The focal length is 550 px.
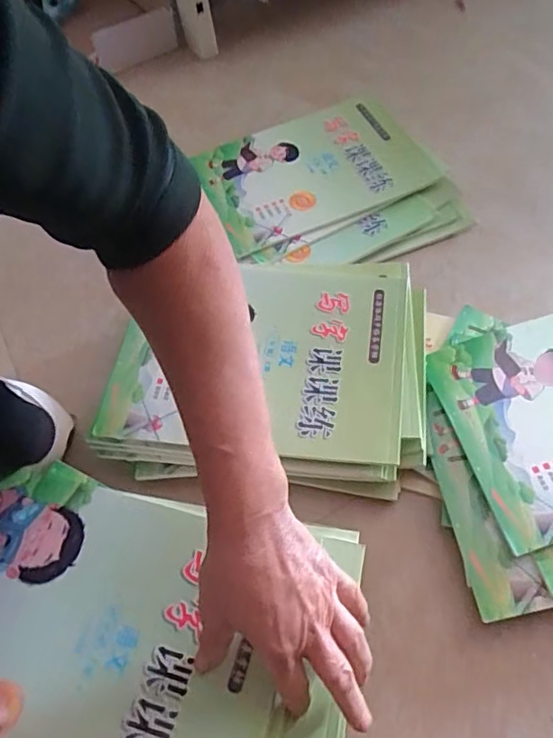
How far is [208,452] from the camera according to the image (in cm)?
31.3

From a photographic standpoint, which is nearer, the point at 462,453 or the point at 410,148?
the point at 462,453

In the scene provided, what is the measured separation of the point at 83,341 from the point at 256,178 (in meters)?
0.27

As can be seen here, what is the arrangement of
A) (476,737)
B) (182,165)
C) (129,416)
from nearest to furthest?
(182,165)
(476,737)
(129,416)

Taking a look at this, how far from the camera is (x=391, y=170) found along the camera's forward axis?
0.63 metres

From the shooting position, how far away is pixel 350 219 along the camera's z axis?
2.009 feet

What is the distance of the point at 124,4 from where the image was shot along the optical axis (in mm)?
977

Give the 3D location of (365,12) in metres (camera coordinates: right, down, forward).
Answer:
(0.176, -0.706, 1.026)

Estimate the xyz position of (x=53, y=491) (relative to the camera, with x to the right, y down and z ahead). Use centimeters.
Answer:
(-16.9, 9.1, 43.8)

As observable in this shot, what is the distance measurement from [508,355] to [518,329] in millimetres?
31

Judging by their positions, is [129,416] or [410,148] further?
[410,148]

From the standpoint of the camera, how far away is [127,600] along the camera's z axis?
394mm

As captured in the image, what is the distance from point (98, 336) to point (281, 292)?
206mm

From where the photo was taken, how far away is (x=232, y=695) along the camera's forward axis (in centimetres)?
36.5

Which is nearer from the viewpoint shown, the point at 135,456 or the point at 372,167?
the point at 135,456

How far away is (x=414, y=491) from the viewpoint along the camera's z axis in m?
0.48

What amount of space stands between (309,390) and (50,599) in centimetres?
24.4

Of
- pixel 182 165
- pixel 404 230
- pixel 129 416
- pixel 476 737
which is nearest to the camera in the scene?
pixel 182 165

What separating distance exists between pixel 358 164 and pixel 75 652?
0.55m

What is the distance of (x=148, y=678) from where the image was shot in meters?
0.37

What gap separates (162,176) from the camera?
11.31 inches

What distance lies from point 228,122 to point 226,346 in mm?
684

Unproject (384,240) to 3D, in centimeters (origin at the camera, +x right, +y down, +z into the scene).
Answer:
(12.2, -14.6, 60.4)
